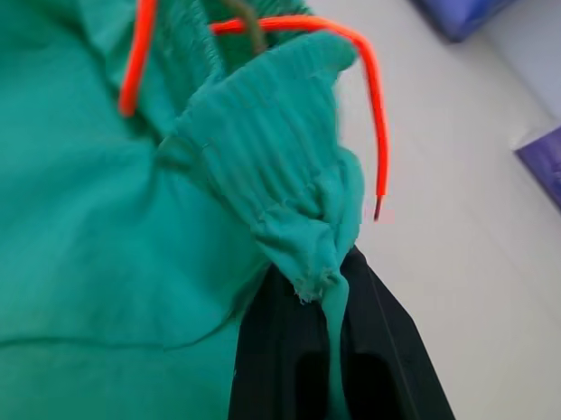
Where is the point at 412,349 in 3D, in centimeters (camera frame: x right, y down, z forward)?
(2.3, 2.4, 6.2)

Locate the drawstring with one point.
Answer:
(374, 110)

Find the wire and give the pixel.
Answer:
(297, 23)

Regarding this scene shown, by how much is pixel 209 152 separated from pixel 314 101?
0.02 m

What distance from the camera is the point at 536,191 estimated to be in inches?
16.49

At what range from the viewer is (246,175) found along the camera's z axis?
0.07 meters

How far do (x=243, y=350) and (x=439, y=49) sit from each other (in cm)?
47.9

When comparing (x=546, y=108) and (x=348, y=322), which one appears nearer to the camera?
(x=348, y=322)

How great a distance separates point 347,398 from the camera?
0.206ft

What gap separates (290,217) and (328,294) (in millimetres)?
16

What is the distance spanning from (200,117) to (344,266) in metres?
0.04

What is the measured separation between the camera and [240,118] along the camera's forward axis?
6.6 centimetres

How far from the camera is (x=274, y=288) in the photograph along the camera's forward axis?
0.07 m

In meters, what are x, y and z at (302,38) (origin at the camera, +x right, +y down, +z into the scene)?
(0.004, -0.033, 0.068)

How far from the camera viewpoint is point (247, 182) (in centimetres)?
6.7

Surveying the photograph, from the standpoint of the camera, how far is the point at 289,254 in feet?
0.22

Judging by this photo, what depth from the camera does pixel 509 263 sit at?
0.31 m

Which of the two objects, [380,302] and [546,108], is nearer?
[380,302]
